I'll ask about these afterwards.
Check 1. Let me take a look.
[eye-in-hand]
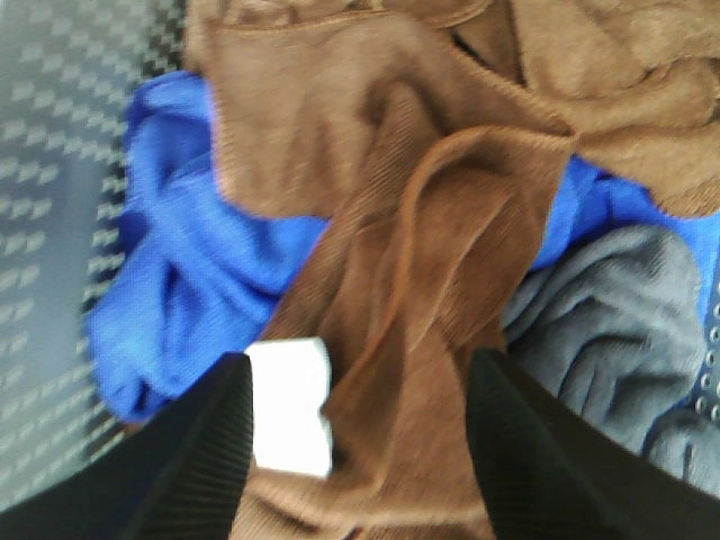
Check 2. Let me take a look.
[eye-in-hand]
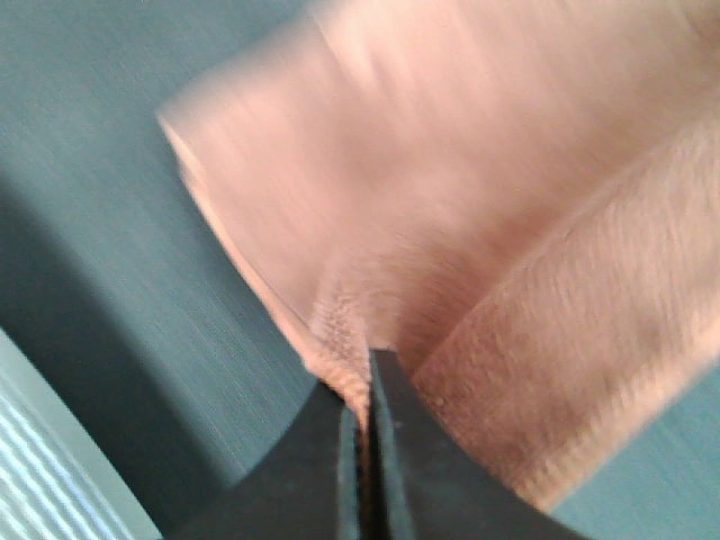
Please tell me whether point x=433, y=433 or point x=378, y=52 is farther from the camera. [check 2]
point x=378, y=52
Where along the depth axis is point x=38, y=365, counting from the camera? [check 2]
26.6 cm
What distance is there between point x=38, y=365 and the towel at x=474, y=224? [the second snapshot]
21.6 cm
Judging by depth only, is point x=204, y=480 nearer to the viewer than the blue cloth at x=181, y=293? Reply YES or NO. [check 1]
YES
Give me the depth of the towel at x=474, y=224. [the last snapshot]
25.9 cm
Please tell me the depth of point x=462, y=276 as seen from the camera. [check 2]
25.6 cm
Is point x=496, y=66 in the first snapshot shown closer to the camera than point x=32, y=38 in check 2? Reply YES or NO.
YES
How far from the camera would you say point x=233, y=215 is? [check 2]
26.3 cm
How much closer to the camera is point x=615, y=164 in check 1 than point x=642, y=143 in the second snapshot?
4.1 cm
